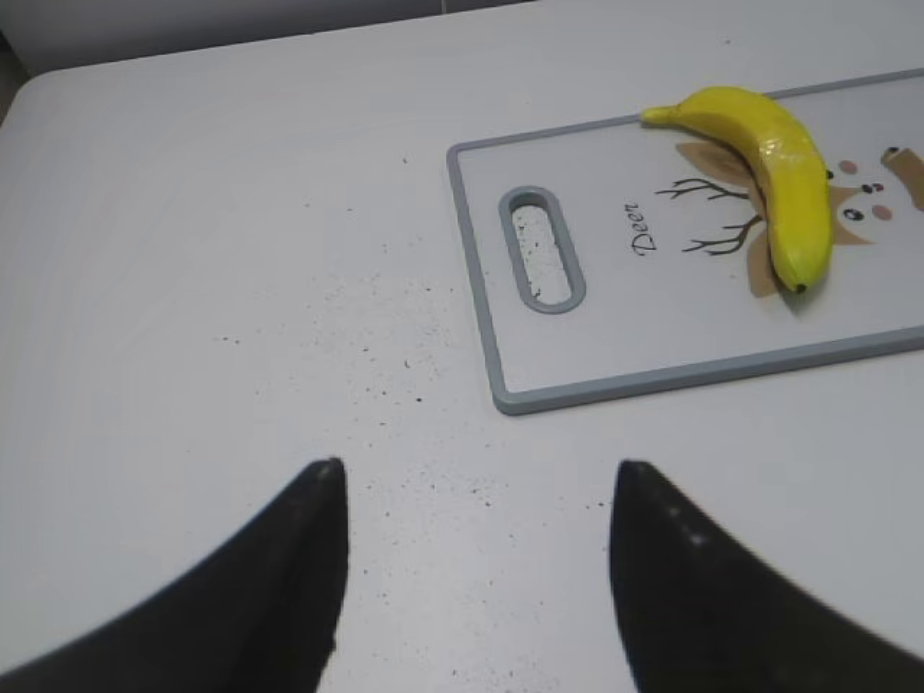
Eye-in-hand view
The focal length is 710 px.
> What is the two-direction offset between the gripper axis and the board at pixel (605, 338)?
right by 7.3 centimeters, down by 7.0 centimeters
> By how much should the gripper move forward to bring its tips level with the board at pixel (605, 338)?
26.1 centimeters
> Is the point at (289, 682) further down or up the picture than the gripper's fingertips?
down
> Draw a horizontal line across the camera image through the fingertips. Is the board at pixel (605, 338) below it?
no
